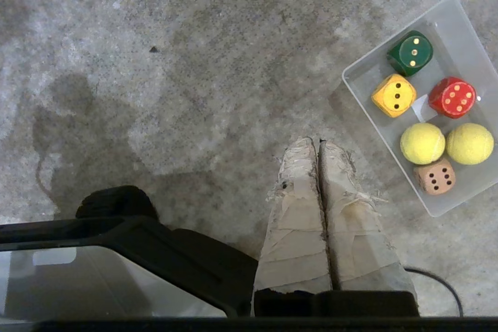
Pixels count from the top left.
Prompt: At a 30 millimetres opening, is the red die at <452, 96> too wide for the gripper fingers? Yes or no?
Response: yes

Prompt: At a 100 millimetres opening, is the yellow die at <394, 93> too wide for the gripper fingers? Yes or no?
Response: no

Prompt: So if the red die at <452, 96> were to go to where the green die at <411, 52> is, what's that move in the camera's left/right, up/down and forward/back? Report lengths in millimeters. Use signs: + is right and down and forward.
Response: (-68, -58, -17)

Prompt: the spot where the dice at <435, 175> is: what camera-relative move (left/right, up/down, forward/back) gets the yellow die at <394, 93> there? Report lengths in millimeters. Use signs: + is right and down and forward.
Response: (+75, +121, +30)

